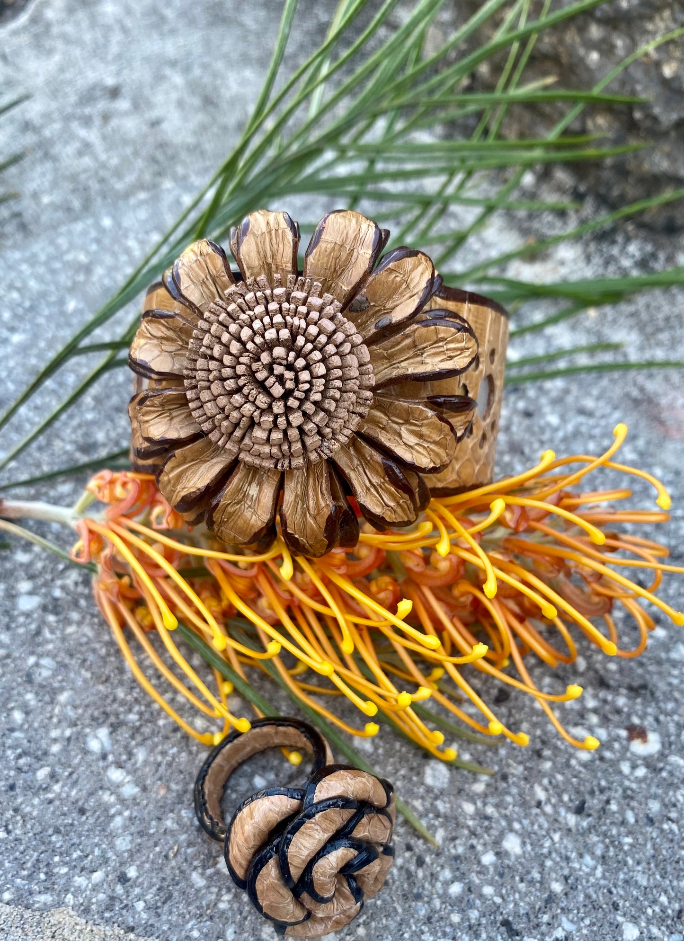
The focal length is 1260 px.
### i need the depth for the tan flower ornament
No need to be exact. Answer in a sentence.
In camera coordinates, the tan flower ornament has a depth of 0.23 meters.

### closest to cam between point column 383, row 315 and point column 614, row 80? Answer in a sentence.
Between point column 383, row 315 and point column 614, row 80, the one closer to the camera is point column 383, row 315.

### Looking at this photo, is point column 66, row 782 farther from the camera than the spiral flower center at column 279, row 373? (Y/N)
Y

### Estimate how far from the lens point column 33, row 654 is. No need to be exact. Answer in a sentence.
Point column 33, row 654 sits 0.29 meters from the camera.

